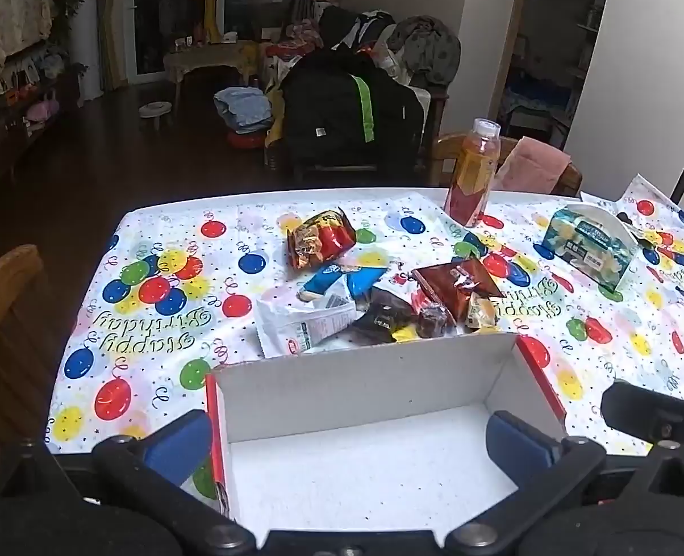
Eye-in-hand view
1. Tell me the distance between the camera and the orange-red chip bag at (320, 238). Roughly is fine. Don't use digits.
Fifty-six centimetres.
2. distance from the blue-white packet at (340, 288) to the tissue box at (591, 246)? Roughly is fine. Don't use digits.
Forty-four centimetres.
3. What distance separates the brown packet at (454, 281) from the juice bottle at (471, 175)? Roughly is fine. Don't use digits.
Twenty-three centimetres.
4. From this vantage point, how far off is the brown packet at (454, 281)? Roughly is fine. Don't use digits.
Fifty-two centimetres.
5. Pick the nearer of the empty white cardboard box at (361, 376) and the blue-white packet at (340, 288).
The empty white cardboard box.
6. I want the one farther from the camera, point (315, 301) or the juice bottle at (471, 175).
The juice bottle at (471, 175).
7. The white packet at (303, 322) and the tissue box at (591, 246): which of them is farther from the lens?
The tissue box.
